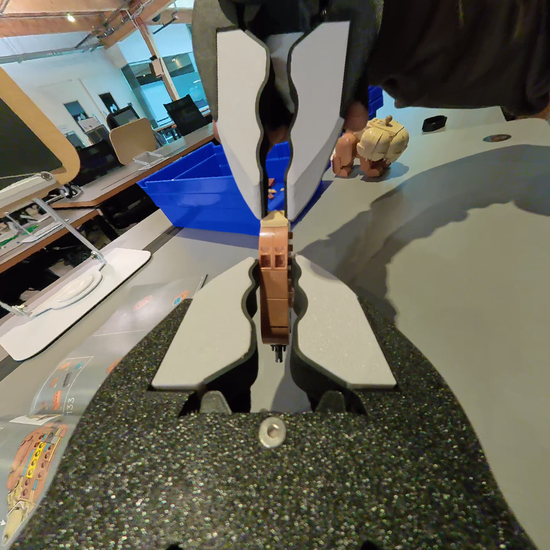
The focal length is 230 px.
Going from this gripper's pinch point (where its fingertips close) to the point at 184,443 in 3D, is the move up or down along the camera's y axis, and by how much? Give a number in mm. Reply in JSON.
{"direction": "down", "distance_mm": 44}

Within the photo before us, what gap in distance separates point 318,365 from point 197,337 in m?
0.040

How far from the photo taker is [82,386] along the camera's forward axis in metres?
0.214

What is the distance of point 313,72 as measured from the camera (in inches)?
4.41

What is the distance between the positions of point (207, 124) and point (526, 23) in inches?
135.80

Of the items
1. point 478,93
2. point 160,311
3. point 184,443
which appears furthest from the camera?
point 160,311

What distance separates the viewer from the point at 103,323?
31.2 cm

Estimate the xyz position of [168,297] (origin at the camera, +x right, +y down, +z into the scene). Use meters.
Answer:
(-0.143, 0.030, 0.310)

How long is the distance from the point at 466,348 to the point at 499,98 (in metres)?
0.221

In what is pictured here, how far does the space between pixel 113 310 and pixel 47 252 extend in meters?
1.436

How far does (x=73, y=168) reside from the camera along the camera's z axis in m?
0.406

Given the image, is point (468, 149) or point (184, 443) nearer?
point (184, 443)

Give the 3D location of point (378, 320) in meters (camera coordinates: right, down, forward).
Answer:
(0.038, 0.017, 0.083)

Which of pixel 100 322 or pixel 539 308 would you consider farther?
pixel 100 322

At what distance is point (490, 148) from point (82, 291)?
27.23 inches

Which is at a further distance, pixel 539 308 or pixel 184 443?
pixel 539 308

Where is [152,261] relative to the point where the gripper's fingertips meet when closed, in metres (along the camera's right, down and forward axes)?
(-0.216, -0.015, 0.264)

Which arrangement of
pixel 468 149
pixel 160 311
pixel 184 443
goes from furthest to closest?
pixel 468 149, pixel 160 311, pixel 184 443

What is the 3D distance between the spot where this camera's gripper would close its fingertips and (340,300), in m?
0.062

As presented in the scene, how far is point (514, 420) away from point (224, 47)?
0.258 m

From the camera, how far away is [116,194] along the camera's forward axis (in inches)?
61.33

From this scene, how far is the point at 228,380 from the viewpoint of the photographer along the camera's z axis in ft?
0.224

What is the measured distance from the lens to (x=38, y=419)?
0.188 m

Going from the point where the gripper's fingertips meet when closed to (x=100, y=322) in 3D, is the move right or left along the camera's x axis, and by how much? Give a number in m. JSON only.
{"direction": "left", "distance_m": 0.240}

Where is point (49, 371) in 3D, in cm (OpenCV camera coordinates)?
(-26.6, 11.3, 27.2)

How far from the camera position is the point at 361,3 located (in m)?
0.105

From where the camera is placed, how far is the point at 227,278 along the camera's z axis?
0.349 feet
